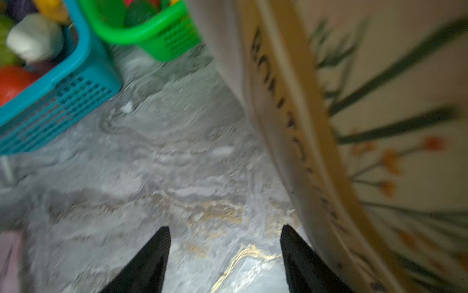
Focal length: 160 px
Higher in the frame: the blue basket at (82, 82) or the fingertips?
the blue basket at (82, 82)

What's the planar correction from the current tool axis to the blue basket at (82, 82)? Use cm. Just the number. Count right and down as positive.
[-18.5, -5.7]

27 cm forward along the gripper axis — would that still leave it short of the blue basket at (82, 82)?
nope

